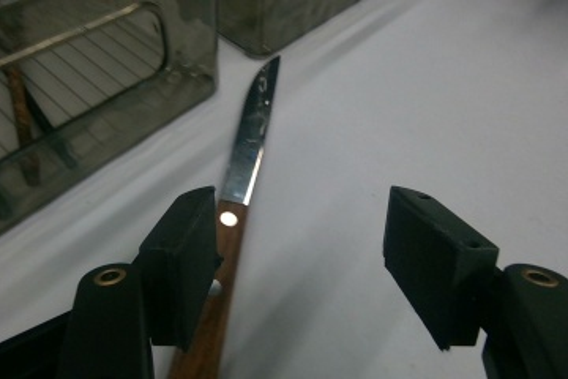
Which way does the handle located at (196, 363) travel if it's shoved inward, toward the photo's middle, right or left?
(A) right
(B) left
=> (A)
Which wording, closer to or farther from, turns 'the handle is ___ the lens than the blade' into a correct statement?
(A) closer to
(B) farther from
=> (A)
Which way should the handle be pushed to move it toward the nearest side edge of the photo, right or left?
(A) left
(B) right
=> (A)
